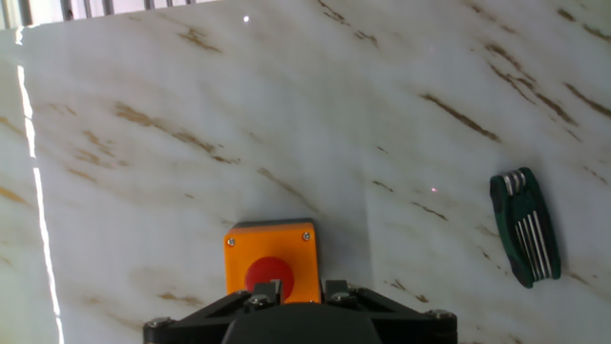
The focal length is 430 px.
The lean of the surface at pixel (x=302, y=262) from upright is 87 degrees.
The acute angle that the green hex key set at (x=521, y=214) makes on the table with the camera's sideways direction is 74 degrees.
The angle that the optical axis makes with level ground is 87 degrees.
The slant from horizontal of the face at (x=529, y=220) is 6 degrees.
